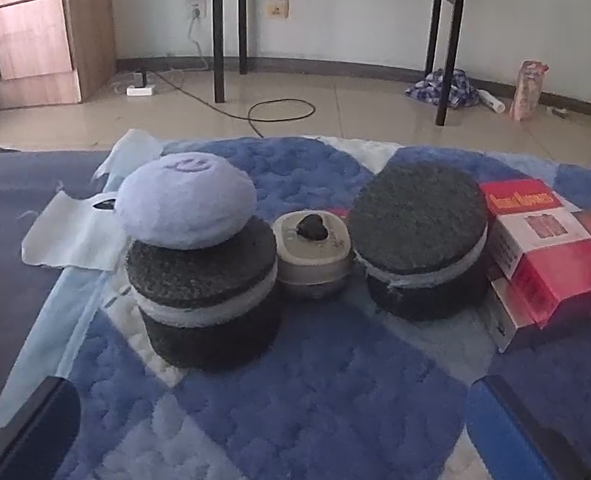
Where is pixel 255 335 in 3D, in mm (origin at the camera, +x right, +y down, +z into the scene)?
(-18, 43, 205)

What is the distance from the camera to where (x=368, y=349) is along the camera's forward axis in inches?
8.78

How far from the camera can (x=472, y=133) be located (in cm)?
156.5

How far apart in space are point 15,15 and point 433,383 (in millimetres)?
1823

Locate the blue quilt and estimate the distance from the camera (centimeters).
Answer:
[276, 428], 19.0 centimeters

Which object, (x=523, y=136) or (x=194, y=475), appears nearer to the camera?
(x=194, y=475)

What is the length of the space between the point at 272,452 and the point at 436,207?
13.5cm

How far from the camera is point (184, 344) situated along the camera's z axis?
0.630 feet

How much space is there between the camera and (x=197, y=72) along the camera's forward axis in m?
1.844

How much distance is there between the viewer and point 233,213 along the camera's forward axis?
18.9 cm

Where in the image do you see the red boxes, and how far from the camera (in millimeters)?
(551,252), 217 millimeters

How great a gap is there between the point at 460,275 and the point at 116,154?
0.245 m

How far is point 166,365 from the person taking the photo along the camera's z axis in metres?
0.210

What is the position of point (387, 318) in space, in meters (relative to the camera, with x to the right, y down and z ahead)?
(0.049, 0.041, 0.237)

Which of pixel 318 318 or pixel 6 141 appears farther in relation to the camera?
pixel 6 141

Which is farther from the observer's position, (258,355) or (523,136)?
(523,136)

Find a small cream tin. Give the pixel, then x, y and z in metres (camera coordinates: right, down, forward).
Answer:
(312, 255), at (0.009, 0.008, 0.230)

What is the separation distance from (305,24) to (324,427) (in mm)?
1900

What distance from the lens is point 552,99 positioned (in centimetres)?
187.0

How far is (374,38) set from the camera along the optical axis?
71.97 inches

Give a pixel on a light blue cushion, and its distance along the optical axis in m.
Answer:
(183,202), 0.179 m
